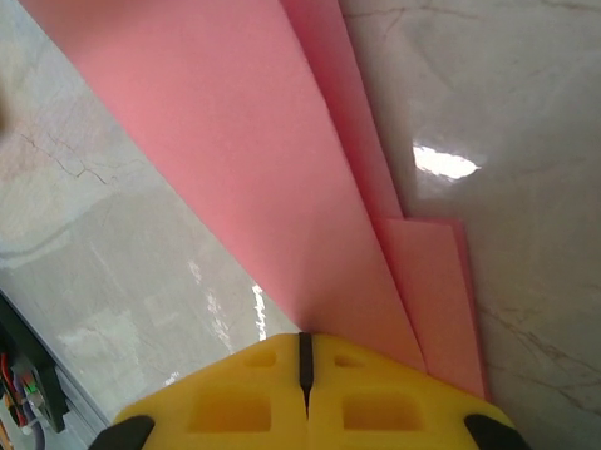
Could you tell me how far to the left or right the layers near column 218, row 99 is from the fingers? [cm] Left: 1.4 centimetres.
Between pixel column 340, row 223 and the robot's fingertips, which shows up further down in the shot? The robot's fingertips.
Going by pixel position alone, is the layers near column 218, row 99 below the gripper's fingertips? No.
